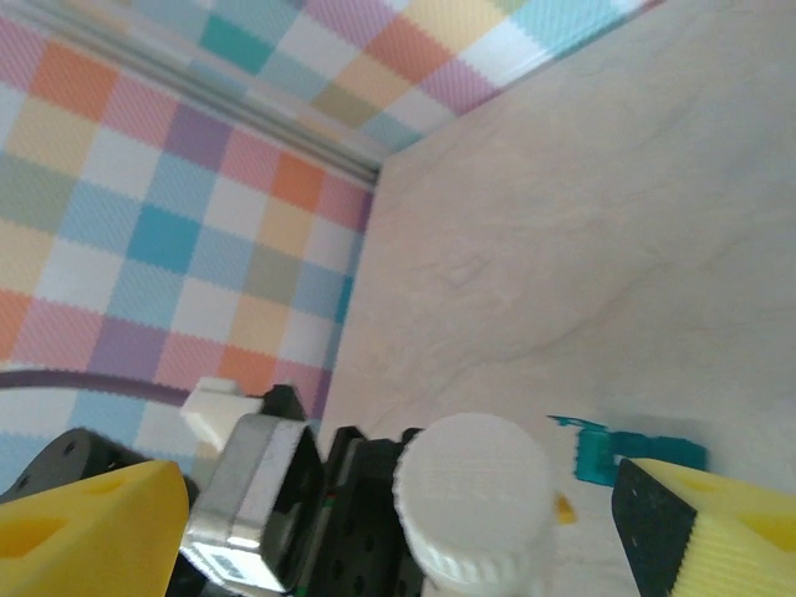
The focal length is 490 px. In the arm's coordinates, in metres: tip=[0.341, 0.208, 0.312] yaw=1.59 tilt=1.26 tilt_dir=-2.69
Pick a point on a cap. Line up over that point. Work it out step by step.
Cap: pixel (473, 491)
Spot straight below the gripper: (554, 510)
Offset right in the image ≈ -0.016 m
Offset up in the image ≈ 0.005 m
Image right, in the arm's axes = (cos(yaw), sin(yaw)) = (cos(1.59), sin(1.59)) = (-0.019, 1.000)
Image up, in the arm's axes = (-sin(yaw), cos(yaw)) = (-1.000, -0.019)
Move = offset right × image right + offset up × image up = -0.016 × (-0.019, 1.000) + 0.005 × (-1.000, -0.019) = (-0.005, -0.016) m
Goal = tip + move = (0.341, 0.208) + (-0.005, -0.016) = (0.336, 0.192) m
Distance to move = √((-0.005)² + (-0.016)²) = 0.017 m
Lined up before moving (within 0.02 m)? 0.017 < 0.02, so yes
